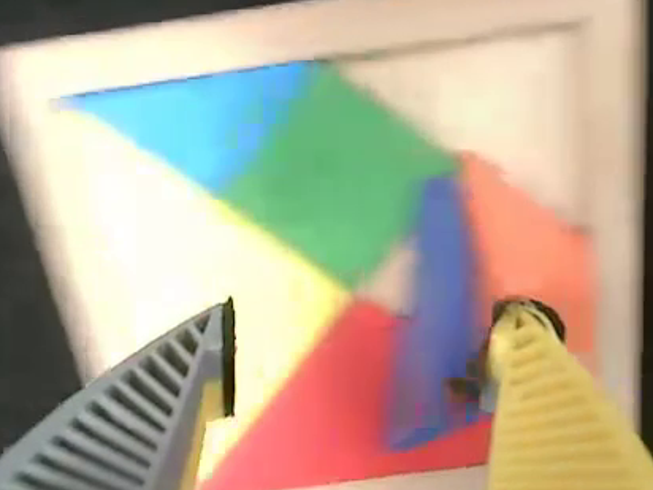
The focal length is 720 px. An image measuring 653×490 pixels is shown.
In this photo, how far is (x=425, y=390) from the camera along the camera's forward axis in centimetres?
16.3

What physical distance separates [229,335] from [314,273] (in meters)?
0.033

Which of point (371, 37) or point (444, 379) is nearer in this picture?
point (371, 37)

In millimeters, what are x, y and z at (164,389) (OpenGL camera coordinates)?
(-24, -21, -106)

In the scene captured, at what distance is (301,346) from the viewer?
15.7 centimetres

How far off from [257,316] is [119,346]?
3.1 cm

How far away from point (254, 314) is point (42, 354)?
0.156 ft

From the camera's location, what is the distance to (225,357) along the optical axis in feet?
0.389

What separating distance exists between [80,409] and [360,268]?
0.069 metres

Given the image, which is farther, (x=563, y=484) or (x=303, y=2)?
(x=303, y=2)

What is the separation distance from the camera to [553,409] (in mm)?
104

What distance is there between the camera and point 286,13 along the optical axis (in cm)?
12.9

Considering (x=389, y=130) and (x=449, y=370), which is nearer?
(x=389, y=130)

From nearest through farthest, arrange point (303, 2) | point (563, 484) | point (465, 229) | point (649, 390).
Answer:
point (563, 484), point (303, 2), point (465, 229), point (649, 390)

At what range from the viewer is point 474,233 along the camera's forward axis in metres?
0.150

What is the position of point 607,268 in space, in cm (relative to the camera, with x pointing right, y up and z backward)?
(5.8, -0.5, -15.6)

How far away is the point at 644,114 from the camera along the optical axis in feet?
0.477

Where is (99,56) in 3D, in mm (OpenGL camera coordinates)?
(-42, 35, -131)

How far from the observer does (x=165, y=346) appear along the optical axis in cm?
11.5

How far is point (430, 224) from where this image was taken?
0.148m

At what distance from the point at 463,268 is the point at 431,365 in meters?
0.023

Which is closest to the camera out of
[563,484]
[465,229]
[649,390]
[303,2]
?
[563,484]

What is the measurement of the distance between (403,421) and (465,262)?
4.0 centimetres
